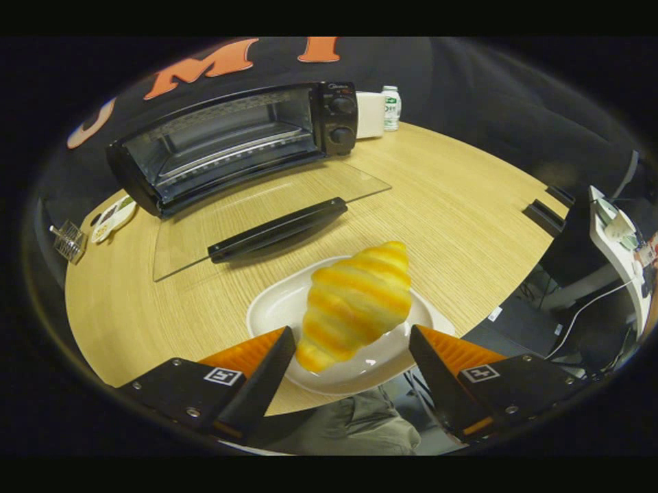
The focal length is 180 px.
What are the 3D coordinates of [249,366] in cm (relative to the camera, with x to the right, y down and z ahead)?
(-4.5, 6.6, 7.3)

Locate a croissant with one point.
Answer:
(356,301)

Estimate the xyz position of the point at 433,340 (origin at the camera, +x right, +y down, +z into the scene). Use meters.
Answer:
(0.076, 0.061, 0.091)

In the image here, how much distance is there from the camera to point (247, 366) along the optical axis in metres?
0.07

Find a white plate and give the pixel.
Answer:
[269,308]

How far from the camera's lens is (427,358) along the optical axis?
0.08m

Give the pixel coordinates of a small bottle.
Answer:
[391,107]

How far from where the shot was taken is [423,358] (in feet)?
0.29

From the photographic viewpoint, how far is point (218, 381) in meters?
0.05

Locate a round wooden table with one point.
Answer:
[455,205]

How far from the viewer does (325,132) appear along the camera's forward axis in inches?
10.54

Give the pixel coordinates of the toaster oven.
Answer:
[236, 141]

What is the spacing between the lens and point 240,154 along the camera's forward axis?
0.804ft

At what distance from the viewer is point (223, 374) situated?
2.16 inches

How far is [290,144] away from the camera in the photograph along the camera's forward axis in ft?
0.91
